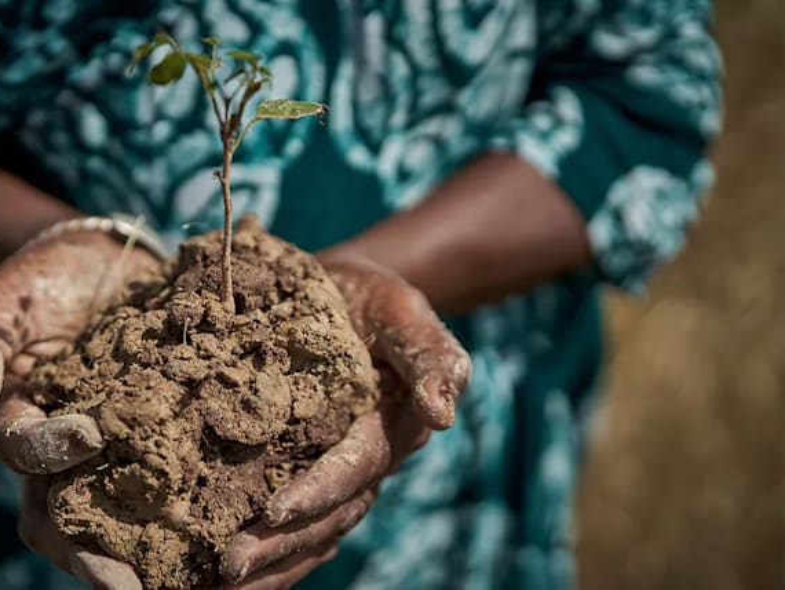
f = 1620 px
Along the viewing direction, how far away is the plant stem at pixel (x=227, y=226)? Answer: Close to 60.4 centimeters.
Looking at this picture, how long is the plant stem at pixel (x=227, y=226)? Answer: 6.7 centimeters or so.
